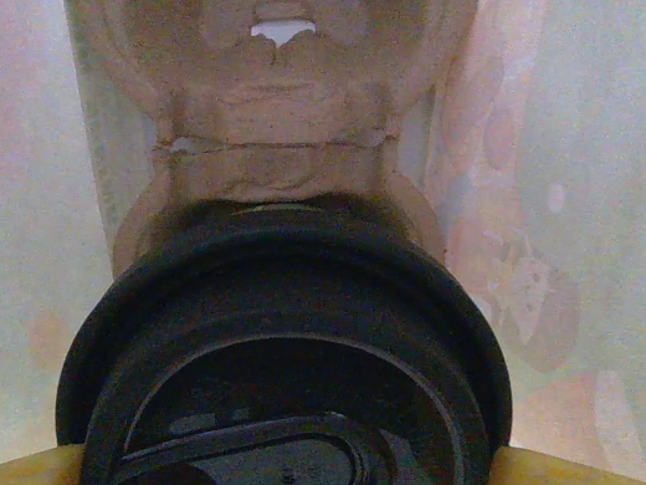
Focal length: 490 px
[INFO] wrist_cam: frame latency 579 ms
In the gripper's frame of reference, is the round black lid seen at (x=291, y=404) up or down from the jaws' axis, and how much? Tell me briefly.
About 17 millimetres up.
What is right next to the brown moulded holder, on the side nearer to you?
a round black lid
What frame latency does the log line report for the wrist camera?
The log line reports a frame latency of 579 ms.
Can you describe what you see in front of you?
A round black lid, like one from a takeaway cup, fills the lower middle of the view. Behind it is a brown moulded holder that looks like a pulp cup carrier. Pale surfaces with faint pink and greenish patterns rise on both sides, and the picture is rather grainy.
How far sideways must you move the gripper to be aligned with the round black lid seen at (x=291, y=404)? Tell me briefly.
From here, 1 millimetre to the left.
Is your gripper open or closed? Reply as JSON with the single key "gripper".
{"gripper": "open"}
